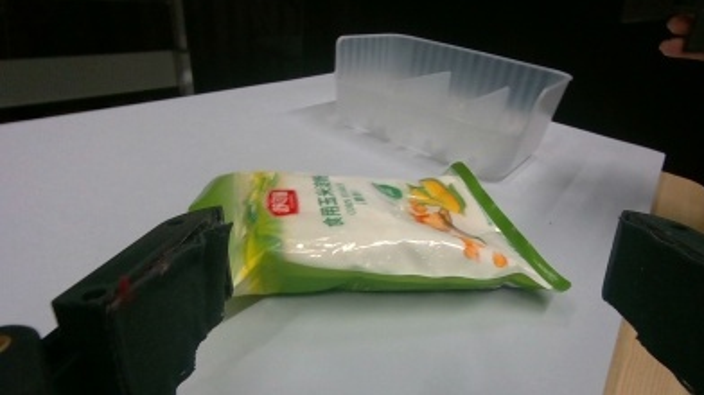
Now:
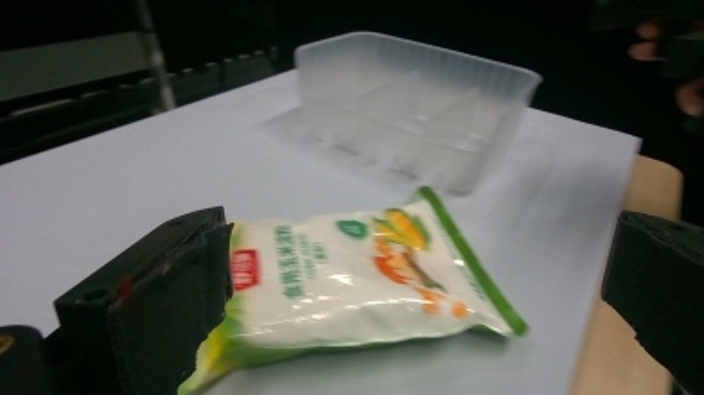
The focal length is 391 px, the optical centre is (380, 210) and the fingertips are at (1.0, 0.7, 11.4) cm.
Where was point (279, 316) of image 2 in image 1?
[319, 239]
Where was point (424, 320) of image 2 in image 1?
[464, 264]
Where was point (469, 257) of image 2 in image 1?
[505, 225]
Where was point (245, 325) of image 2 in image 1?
[284, 243]
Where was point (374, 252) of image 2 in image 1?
[410, 210]
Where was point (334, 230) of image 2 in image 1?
[371, 187]
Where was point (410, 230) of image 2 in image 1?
[445, 196]
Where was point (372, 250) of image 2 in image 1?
[408, 208]
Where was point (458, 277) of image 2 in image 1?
[497, 238]
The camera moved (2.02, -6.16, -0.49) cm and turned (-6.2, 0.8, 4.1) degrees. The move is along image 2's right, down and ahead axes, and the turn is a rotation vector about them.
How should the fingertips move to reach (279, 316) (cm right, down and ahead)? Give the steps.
In image 1: (319, 239)
Lens distortion: small
With the camera's turn undone = (319, 239) rotated by (6.2, -0.8, -4.1) degrees = (314, 201)
Shift in y = 201 − 316 = -115 px
Pixels from centre = 201 − 210 = -9 px
Depth = (focal length × move down − pixels from centre × move ahead) / shift = (391 × (-6.16) − (-9) × (-0.49)) / (-115) = (-2408.56 − 4.41) / (-115) = -2412.97 / (-115) = 21.0 cm
Right of the camera = (x − centre x) × depth / focal length = (279 − 380) × 21.0 / 391 = -5.4 cm
Down from the camera = (y − centre y) × depth / focal length = (316 − 210) × 21.0 / 391 = 5.7 cm
Offset = (right, down, depth) − fingertips = (-5.4, 5.7, 21.0) − (1.0, 0.7, 11.4) = (-6.4, 5.0, 9.6) cm
Is that point where the fingertips would close? no
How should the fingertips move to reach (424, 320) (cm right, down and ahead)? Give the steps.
In image 1: (464, 264)
Lens distortion: small
With the camera's turn undone = (464, 264) rotated by (6.2, -0.8, -4.1) degrees = (460, 215)
Shift in y = 215 − 320 = -105 px
Pixels from centre = 215 − 210 = 5 px
Depth = (focal length × move down − pixels from centre × move ahead) / shift = (391 × (-6.16) − 5 × (-0.49)) / (-105) = (-2408.56 − (-2.45)) / (-105) = -2406.11 / (-105) = 22.9 cm
Right of the camera = (x − centre x) × depth / focal length = (424 − 380) × 22.9 / 391 = 2.6 cm
Down from the camera = (y − centre y) × depth / focal length = (320 − 210) × 22.9 / 391 = 6.4 cm
Offset = (right, down, depth) − fingertips = (2.6, 6.4, 22.9) − (1.0, 0.7, 11.4) = (1.6, 5.7, 11.5) cm
Is that point where the fingertips would close? no
